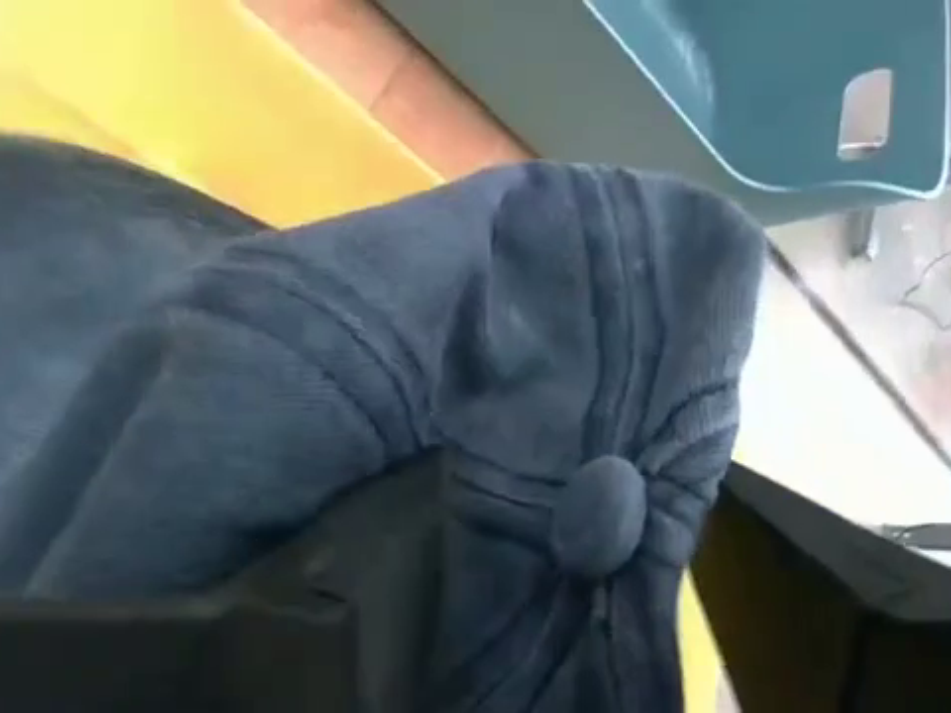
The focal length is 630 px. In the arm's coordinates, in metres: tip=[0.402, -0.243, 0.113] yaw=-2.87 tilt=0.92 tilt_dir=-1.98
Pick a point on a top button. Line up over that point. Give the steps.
Top button: pixel (597, 504)
Going straight down, the gripper lands at: (558, 464)
Error right in the image ≈ -0.014 m (measured parallel to the ground, though from here the point appears right of the landing spot)
Error up in the image ≈ -0.009 m
Image right, in the arm's axes = (cos(yaw), sin(yaw)) = (cos(-2.87), sin(-2.87)) = (-0.963, -0.268)
Image up, in the arm's axes = (-sin(yaw), cos(yaw)) = (0.268, -0.963)
Move = error right × image right + error up × image up = -0.014 × (-0.963, -0.268) + (-0.009) × (0.268, -0.963) = (0.011, 0.012) m
Goal = tip + move = (0.402, -0.243) + (0.011, 0.012) = (0.413, -0.231) m
Distance to move = √(0.011² + 0.012²) = 0.016 m
Lined up to begin with (within 0.02 m)? 0.016 < 0.02, so yes
